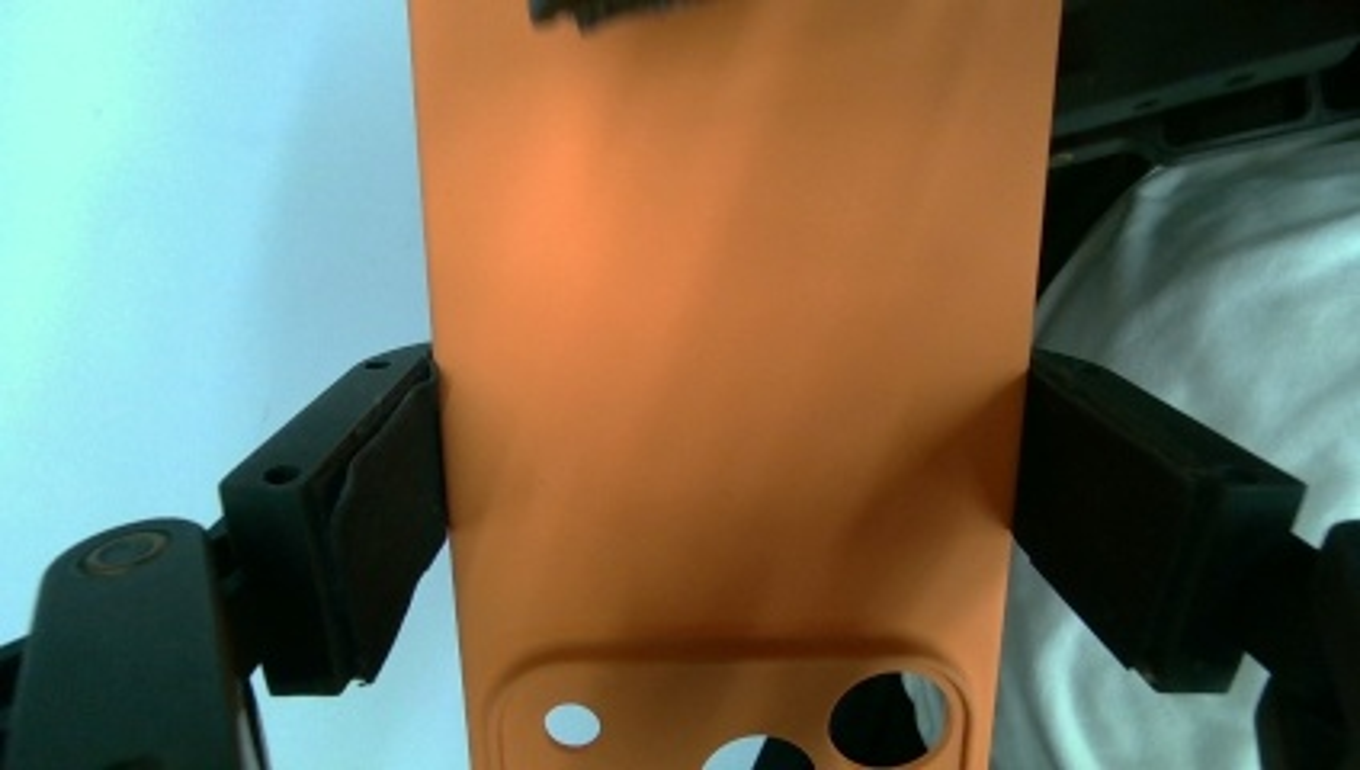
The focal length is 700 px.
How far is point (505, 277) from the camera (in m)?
0.077
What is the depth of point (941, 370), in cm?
8.0
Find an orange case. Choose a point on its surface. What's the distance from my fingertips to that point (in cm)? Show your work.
Where the fingertips would meet: pixel (742, 397), depth ≈ 11.2 cm
Orange case: pixel (732, 174), depth ≈ 7.5 cm
Forward = object depth - fingertip depth = 7.5 - 11.2 = -3.7 cm
Right of the fingertips ≈ -0.4 cm
Down from the fingertips ≈ -2.5 cm
Straight-line distance = √(forward² + right² + down²) = √((-3.7)² + (-0.4)² + (-2.5)²) = 4.5 cm
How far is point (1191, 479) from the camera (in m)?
0.061
